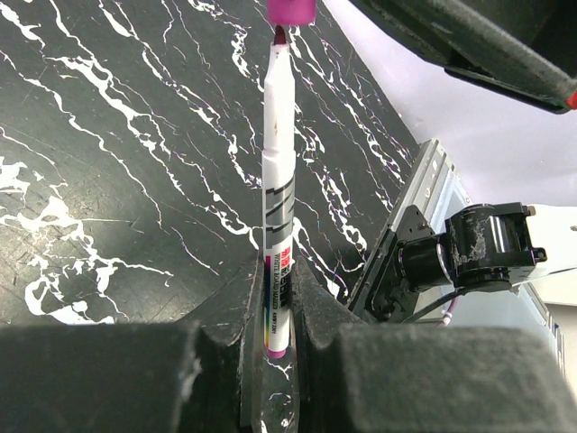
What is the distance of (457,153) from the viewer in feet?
2.07

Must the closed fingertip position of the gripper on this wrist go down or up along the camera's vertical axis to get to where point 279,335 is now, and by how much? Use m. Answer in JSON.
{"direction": "down", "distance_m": 0.026}

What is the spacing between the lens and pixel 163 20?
327 mm

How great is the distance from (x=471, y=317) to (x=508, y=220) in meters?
0.26

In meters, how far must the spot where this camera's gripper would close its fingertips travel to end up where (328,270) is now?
0.23

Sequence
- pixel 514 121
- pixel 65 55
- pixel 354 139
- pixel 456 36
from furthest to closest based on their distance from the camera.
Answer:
1. pixel 514 121
2. pixel 354 139
3. pixel 65 55
4. pixel 456 36

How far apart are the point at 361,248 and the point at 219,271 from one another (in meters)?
0.19

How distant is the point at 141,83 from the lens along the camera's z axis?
29.3cm

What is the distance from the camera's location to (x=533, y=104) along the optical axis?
0.348ft

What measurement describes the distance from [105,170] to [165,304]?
106 millimetres

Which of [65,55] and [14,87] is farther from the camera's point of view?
[65,55]

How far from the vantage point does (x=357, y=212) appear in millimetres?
433

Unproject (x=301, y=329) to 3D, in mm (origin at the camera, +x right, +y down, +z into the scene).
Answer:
(4, 25, 79)

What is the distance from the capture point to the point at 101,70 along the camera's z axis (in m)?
0.27

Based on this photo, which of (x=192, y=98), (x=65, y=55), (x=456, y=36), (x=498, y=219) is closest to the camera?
(x=456, y=36)

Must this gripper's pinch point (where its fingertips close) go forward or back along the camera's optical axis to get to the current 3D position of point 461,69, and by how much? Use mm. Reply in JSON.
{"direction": "back", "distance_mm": 36}

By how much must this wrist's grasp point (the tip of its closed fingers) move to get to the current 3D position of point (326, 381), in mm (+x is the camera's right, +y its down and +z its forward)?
(8, 4, -100)

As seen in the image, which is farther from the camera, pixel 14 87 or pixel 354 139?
pixel 354 139

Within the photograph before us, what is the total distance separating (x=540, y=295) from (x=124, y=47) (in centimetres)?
96.6

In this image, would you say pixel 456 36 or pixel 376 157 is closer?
pixel 456 36

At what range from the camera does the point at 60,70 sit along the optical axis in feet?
0.83

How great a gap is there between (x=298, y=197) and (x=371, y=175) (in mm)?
149

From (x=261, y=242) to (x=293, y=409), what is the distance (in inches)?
5.75

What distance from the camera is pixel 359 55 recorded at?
55.6 centimetres

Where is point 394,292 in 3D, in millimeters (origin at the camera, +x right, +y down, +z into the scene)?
(134, 88, 422)

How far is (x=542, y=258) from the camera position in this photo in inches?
12.91

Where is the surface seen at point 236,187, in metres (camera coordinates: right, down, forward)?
(-0.042, -0.029, 0.326)
